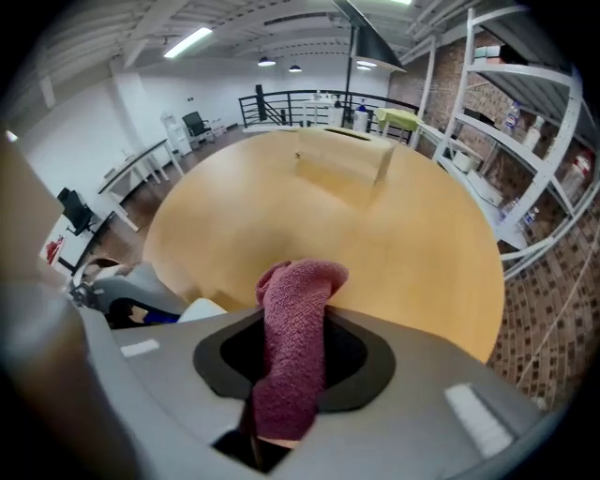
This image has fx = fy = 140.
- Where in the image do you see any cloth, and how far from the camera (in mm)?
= (293,346), 69 millimetres
